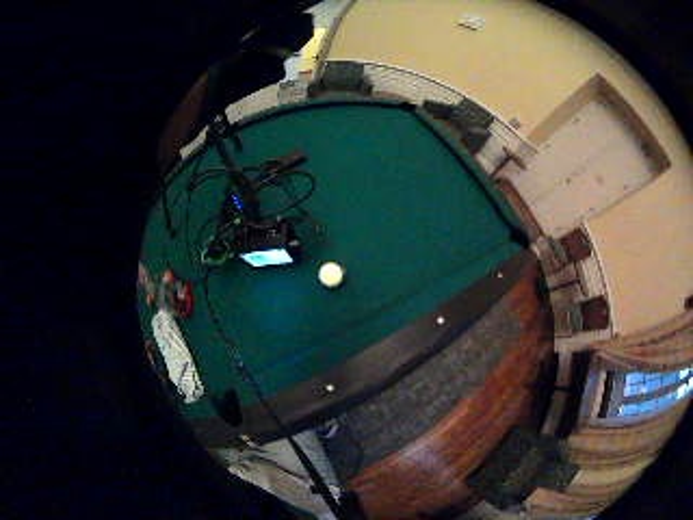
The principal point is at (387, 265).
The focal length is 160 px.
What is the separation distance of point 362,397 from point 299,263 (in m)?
0.339

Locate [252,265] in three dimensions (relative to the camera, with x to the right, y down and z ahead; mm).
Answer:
(-329, -1, 323)

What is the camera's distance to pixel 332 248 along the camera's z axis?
15.25 inches

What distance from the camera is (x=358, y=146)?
516 millimetres

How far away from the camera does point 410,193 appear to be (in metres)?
0.498

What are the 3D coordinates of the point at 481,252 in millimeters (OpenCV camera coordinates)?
(319, -46, 513)

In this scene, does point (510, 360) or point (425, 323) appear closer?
point (425, 323)

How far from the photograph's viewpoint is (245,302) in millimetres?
303

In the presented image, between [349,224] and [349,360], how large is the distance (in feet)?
1.073

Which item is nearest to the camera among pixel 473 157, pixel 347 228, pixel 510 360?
pixel 347 228

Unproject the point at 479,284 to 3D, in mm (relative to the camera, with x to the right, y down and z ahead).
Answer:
(270, 56, 446)

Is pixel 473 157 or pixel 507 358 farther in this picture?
pixel 507 358

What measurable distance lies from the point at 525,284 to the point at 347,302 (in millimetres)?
2511

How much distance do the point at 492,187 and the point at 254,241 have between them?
87.1cm

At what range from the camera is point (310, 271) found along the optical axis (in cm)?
36.0

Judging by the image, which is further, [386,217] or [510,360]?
[510,360]

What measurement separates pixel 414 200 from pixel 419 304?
0.324 m

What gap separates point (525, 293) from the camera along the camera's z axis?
5.956 ft

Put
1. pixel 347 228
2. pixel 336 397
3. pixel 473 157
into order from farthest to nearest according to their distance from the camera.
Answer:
pixel 473 157 > pixel 347 228 > pixel 336 397

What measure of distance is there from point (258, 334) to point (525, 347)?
2.651 meters

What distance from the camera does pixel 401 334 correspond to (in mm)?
355

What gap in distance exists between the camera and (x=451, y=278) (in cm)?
39.9

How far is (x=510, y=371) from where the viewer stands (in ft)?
4.756
